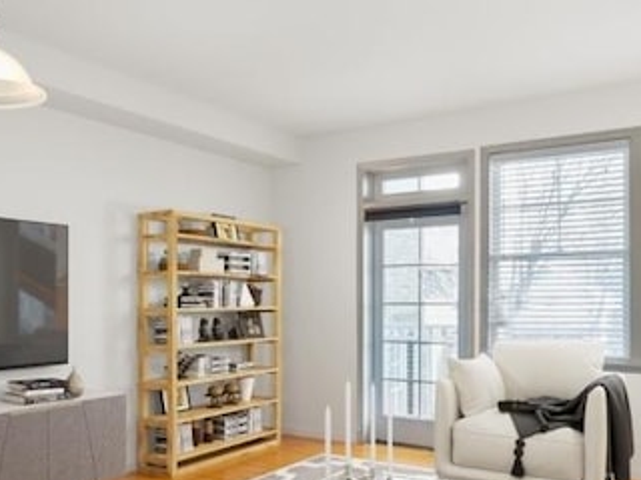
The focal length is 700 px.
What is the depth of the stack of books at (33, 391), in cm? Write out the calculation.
Opposite edges: (3, 393), (69, 389)
Physical span ≈ 36.6 cm
Apparent span = √((69 - 3)² + (393 - 389)²) = 66 px
Depth = focal length · physical span / apparent span = 700 · 36.6 / 66 = 388.2 cm
